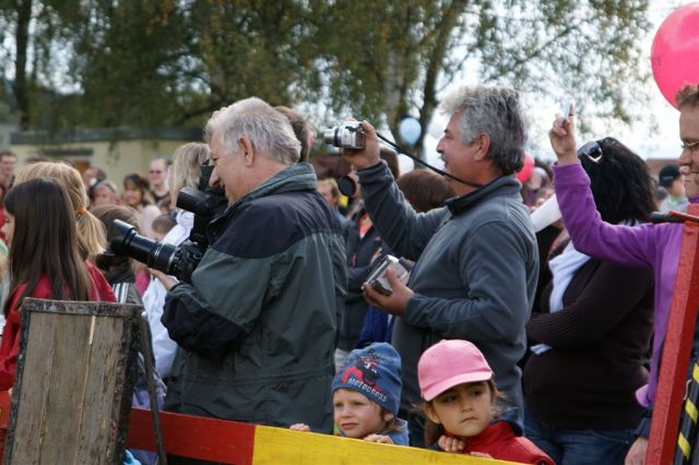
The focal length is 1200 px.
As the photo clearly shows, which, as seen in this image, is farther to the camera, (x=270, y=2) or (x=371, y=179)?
(x=270, y=2)

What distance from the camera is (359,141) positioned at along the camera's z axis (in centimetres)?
483

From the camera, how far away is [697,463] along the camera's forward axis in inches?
116

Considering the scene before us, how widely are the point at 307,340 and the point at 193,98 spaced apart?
52.3ft

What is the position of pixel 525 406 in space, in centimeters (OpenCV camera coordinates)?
(76, 75, 519)

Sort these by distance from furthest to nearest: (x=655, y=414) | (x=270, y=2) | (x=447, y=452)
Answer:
1. (x=270, y=2)
2. (x=447, y=452)
3. (x=655, y=414)

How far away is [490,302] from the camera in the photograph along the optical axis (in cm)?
430

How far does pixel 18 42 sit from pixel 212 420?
16.4m

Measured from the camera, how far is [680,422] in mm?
3021

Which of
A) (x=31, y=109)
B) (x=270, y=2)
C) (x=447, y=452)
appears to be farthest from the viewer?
(x=31, y=109)

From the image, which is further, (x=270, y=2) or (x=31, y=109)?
(x=31, y=109)

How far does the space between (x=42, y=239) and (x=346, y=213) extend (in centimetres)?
704

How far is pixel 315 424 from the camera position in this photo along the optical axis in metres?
4.30

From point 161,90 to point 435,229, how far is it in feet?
47.5

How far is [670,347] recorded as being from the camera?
2922mm

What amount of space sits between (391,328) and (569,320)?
1265 mm

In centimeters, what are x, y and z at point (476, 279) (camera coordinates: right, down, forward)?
(46, 17, 434)

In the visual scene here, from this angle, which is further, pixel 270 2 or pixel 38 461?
pixel 270 2

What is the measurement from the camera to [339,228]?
454cm

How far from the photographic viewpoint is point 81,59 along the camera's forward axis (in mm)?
18594

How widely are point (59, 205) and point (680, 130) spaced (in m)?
2.39

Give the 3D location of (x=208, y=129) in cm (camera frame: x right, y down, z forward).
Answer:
(-62, -45, 527)

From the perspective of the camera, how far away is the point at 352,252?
7.82 meters
